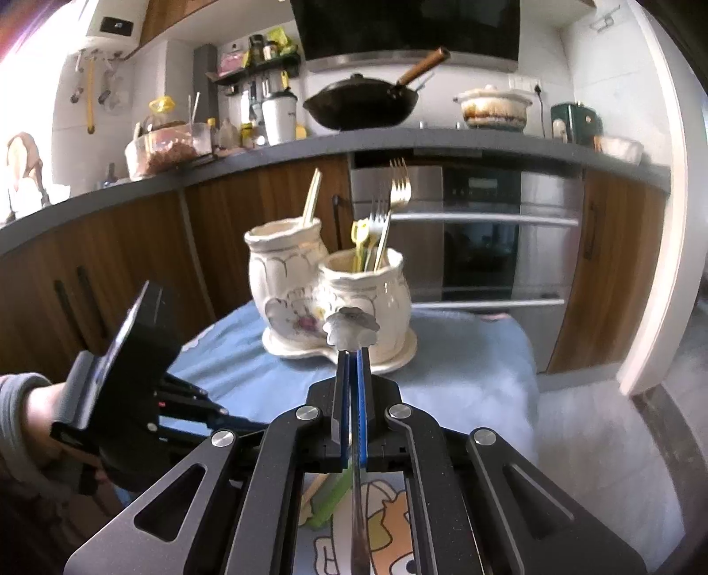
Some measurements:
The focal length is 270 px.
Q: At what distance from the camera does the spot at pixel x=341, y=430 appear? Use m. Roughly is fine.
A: approximately 0.08 m
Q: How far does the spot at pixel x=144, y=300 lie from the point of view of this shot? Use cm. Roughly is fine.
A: approximately 12 cm
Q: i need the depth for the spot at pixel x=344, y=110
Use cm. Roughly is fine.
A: approximately 65 cm
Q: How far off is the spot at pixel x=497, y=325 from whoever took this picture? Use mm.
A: approximately 323 mm
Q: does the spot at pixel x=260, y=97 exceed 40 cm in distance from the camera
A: yes
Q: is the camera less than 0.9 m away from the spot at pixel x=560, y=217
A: yes
